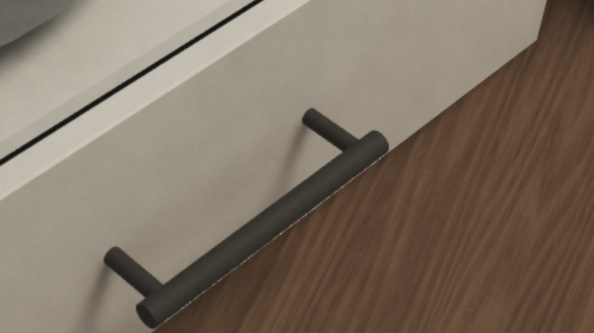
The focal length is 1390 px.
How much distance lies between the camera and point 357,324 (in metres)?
0.60

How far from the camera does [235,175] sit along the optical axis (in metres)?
0.56

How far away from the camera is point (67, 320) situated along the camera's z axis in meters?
0.52

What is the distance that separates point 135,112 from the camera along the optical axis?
0.48 meters

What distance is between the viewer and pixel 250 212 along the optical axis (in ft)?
1.91

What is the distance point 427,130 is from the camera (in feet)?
2.23

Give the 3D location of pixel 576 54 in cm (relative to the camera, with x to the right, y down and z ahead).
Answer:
(14.4, -5.8, 72.6)

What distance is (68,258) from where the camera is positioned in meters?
0.50

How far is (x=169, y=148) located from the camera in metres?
0.51

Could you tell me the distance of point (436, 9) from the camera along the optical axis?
2.003 ft
